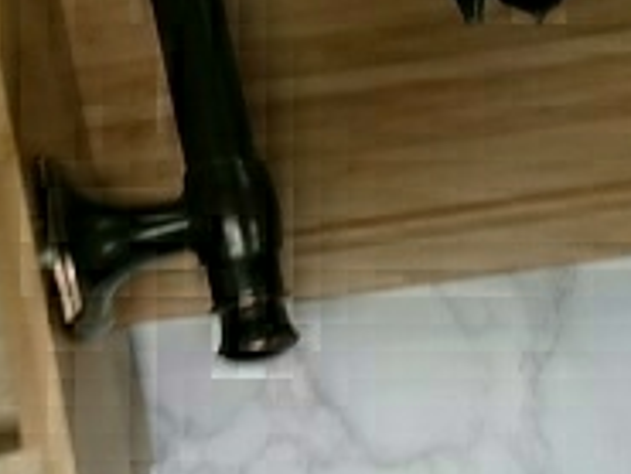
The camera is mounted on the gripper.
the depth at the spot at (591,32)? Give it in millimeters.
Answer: 367 millimeters, roughly.
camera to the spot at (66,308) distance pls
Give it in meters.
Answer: Around 0.28 meters.
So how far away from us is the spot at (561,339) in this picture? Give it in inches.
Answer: It's about 15 inches away.
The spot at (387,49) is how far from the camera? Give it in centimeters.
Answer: Close to 37 centimeters.
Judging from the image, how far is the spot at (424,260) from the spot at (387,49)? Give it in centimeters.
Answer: Approximately 8 centimeters.
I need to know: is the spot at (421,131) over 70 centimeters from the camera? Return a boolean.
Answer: False
